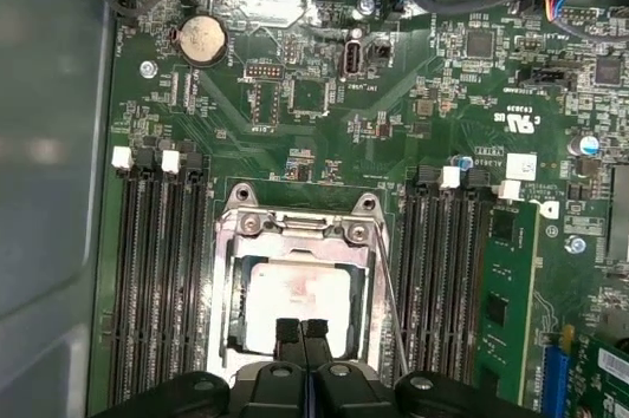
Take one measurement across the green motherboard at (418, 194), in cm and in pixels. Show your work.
Physical size ≈ 22.5 cm
Endpoints: (103, 194), (611, 194)
Apparent size = 611 - 103 = 508 px
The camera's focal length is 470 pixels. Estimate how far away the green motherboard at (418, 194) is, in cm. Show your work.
Distance = focal length × physical size / apparent size = 470 × 22.5 / 508 = 20.8 cm
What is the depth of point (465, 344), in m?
0.203
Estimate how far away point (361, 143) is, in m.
0.208
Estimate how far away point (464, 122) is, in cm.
20.7
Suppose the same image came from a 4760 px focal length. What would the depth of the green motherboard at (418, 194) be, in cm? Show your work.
Distance = focal length × physical size / apparent size = 4760 × 22.5 / 508 = 210.8 cm
